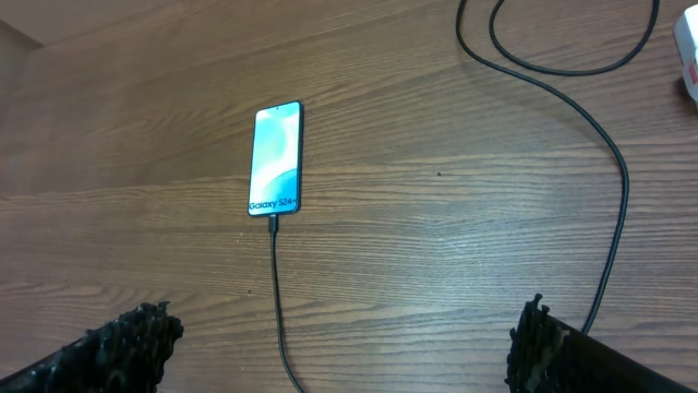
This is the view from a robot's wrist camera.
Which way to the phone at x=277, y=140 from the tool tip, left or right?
left

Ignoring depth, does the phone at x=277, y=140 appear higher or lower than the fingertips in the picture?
higher

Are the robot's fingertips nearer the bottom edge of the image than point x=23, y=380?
no

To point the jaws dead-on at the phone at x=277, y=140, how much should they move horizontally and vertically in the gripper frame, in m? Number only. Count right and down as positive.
(-0.095, 0.061)

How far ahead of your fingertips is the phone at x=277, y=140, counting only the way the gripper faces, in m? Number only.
0.396

